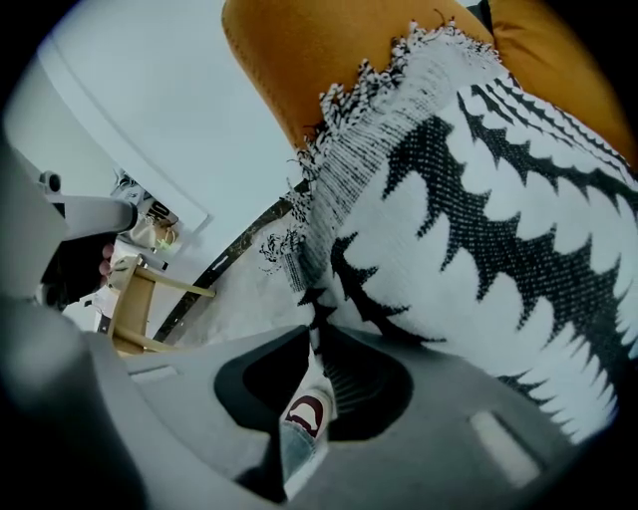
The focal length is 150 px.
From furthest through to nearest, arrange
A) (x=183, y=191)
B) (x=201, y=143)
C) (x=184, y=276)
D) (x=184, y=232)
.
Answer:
1. (x=184, y=276)
2. (x=184, y=232)
3. (x=183, y=191)
4. (x=201, y=143)

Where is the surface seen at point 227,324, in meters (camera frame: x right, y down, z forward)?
(-0.415, 0.340, 0.599)

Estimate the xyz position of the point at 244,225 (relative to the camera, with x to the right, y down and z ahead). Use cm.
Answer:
(-38.2, -13.6, 74.3)

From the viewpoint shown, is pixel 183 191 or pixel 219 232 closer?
pixel 183 191

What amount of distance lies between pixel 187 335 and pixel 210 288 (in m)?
0.351

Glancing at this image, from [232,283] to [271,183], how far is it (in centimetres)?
55.6

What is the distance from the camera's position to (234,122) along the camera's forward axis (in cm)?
46.5

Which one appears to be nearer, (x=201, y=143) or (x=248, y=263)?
(x=201, y=143)

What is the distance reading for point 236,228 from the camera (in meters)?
0.728

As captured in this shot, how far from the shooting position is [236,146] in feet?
1.734

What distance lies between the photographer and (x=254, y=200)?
2.301ft

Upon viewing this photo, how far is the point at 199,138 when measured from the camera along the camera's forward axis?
1.405ft

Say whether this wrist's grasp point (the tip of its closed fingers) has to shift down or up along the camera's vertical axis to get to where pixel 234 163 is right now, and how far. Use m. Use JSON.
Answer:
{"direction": "up", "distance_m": 0.442}

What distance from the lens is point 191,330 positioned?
69.4 centimetres

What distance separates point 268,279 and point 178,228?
50.5 centimetres

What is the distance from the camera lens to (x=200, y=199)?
563 millimetres

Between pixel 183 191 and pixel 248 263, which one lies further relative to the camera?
pixel 248 263

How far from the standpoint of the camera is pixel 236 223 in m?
0.716

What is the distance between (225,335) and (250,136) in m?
0.896

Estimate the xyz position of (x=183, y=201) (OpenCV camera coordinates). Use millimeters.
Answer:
(-591, -221, 520)

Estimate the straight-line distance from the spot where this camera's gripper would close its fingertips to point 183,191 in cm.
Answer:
76.3

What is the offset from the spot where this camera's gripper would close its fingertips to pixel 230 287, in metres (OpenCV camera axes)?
(-0.447, 0.138, 0.611)

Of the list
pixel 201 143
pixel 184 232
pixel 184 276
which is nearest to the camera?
pixel 201 143

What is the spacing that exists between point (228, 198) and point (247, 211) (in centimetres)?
11.4

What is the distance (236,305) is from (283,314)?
0.286 meters

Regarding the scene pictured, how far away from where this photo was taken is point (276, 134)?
0.582 m
